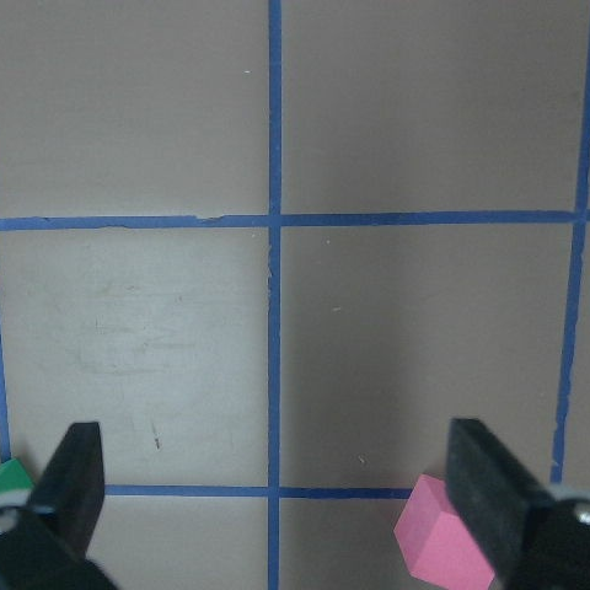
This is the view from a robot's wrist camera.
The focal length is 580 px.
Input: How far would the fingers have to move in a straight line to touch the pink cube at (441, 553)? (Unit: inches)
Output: 13.9
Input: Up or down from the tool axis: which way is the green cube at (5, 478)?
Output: down
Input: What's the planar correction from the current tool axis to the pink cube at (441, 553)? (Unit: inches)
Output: right 5.6; down 8.4
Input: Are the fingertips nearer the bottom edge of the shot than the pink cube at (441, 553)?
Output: no
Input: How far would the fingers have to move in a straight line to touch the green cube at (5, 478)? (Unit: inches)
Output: 16.2
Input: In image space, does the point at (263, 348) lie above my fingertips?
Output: yes
